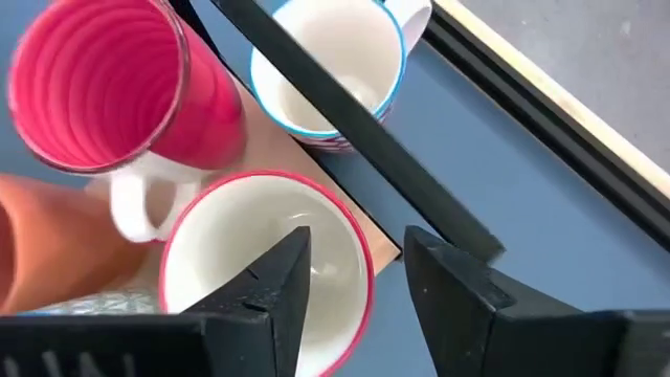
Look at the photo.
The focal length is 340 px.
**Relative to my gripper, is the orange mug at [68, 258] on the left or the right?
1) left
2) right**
1

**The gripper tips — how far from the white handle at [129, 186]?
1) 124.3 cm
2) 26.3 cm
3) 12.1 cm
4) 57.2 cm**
3

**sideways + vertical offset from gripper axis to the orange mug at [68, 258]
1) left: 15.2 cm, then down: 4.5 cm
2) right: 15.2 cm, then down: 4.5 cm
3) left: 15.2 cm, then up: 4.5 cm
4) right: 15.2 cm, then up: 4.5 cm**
1

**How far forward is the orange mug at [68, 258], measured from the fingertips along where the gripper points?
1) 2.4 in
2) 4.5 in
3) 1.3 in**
1

